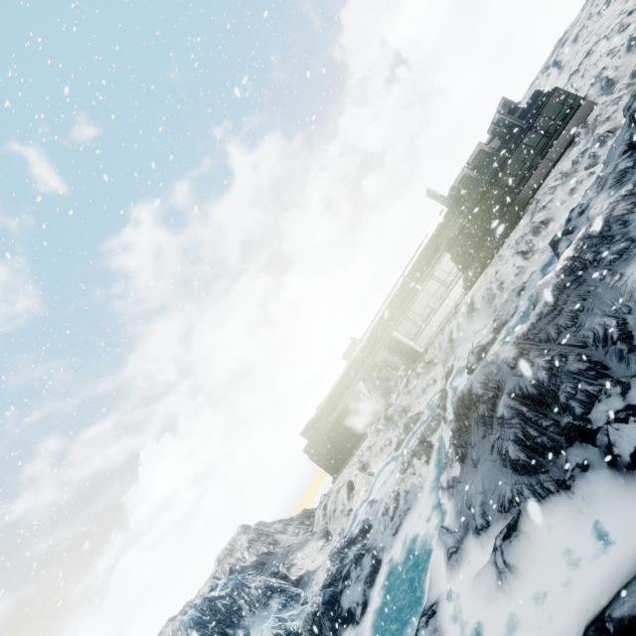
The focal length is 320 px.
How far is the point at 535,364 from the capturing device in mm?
7473

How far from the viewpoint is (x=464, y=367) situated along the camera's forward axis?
55.7 ft

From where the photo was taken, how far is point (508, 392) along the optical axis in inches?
313

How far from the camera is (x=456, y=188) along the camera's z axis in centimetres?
2352

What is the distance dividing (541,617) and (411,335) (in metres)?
19.7

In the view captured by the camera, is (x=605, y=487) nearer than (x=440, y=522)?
Yes

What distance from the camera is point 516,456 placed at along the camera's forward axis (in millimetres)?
7000

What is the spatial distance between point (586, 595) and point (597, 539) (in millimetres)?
869

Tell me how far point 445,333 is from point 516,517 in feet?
50.7

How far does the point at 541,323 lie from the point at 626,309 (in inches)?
74.2

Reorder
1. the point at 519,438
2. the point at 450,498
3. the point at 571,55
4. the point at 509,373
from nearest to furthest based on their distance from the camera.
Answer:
1. the point at 519,438
2. the point at 509,373
3. the point at 450,498
4. the point at 571,55

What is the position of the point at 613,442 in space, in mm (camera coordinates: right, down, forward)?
(5062, 2136, 5445)

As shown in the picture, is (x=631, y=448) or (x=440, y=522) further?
(x=440, y=522)

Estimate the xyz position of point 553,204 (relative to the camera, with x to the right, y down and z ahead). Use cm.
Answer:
(1251, -605, 1692)

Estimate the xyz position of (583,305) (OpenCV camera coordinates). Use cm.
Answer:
(615, -29, 736)

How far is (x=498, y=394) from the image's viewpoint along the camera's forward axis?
27.6ft

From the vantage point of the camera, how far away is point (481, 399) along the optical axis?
8.86 meters

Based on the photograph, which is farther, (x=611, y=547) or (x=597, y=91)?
(x=597, y=91)

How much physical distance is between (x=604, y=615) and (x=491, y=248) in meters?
21.2

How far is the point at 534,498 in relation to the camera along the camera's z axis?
651 cm

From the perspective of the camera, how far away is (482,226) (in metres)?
21.7

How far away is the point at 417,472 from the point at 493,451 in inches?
233

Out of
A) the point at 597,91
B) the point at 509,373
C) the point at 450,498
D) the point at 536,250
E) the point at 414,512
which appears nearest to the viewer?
the point at 509,373
